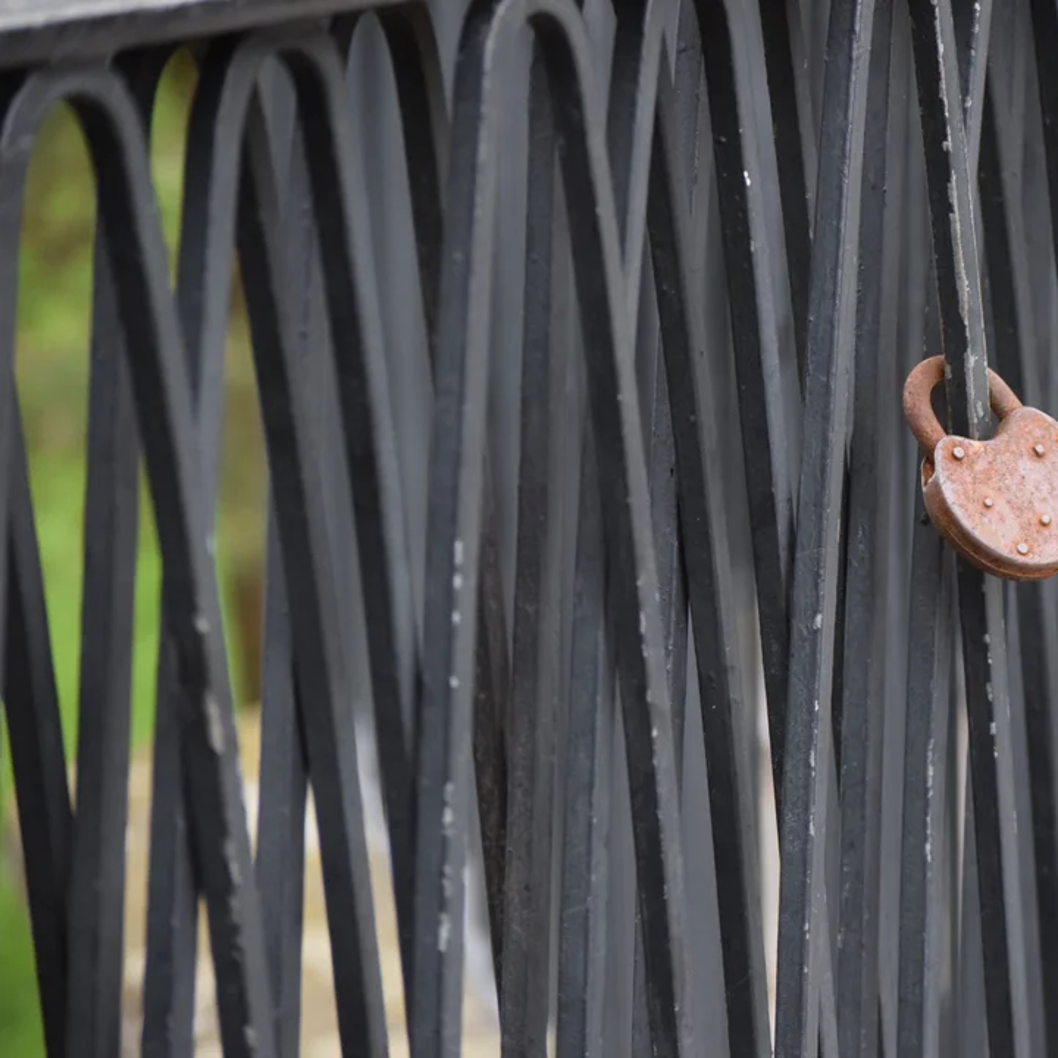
In three-dimensional space, how far apart are the rusty padlock near (x=1004, y=482) and the padlock shackle near (x=925, y=409)? 40 mm
How much is the width of the padlock shackle near (x=925, y=409)? 42 mm
Depth to the padlock shackle near (x=925, y=409), please. 1000 mm
depth of the rusty padlock near (x=1004, y=482) 1002 mm
